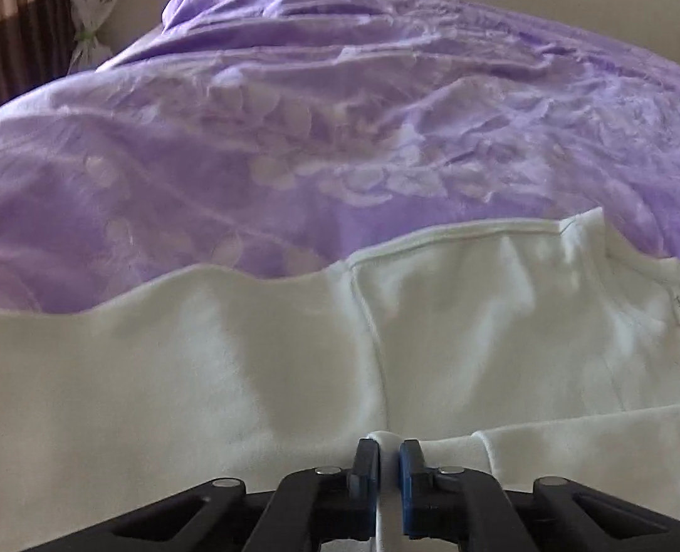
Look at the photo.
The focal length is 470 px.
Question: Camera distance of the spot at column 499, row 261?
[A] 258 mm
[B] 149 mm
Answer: A

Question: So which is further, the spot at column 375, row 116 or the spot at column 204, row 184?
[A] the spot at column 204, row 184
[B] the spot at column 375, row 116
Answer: B

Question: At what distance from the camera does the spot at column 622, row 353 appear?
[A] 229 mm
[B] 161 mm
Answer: A

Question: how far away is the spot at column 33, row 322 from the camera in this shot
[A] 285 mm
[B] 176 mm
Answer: B

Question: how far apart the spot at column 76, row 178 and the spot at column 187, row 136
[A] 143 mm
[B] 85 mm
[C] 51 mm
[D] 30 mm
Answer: B

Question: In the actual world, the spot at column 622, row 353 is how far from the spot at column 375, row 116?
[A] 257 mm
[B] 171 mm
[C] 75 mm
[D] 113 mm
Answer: A

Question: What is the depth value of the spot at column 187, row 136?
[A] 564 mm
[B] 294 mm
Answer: B

